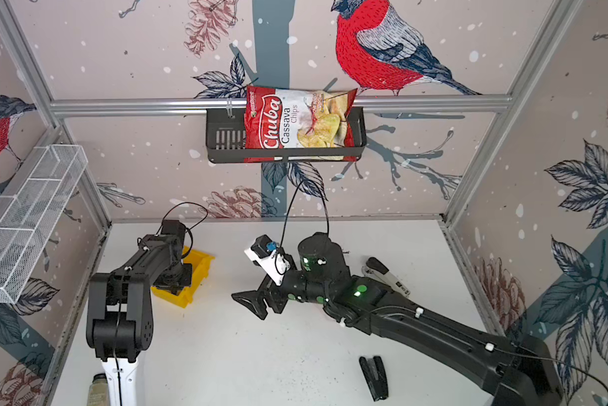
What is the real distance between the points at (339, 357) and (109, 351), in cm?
56.6
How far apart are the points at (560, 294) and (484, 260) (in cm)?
28.9
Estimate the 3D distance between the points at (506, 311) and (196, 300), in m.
0.863
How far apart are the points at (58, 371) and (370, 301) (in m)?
0.841
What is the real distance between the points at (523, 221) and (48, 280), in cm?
125.4
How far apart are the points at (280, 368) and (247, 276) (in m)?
0.299
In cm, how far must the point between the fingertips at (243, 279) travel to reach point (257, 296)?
10.3
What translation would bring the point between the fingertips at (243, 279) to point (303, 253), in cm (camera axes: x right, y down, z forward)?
10.4, -5.4, -15.8
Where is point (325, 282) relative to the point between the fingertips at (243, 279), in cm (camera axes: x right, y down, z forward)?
14.1, -0.8, -16.0
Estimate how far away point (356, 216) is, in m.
1.279
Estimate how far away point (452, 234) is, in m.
1.249
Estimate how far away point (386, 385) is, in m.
0.855
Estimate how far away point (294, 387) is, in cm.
87.5
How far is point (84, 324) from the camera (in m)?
1.004
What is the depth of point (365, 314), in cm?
54.9
